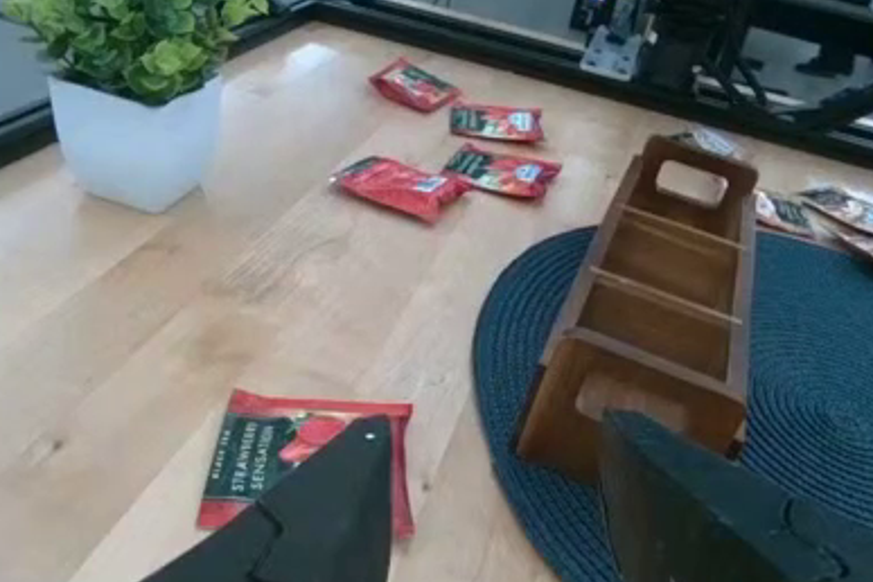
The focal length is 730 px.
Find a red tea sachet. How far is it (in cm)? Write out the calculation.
Location: (515, 174)
Edges: (449, 161), (548, 182)
Size in pixels = √((548 - 449)² + (182 - 161)²) = 101 px
Real size ≈ 7.2 cm
Depth = focal length · real size / size in pixels = 730 · 7.2 / 101 = 52.0 cm
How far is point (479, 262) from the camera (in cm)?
42.6
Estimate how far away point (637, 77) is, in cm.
71.2
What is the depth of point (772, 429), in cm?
34.8
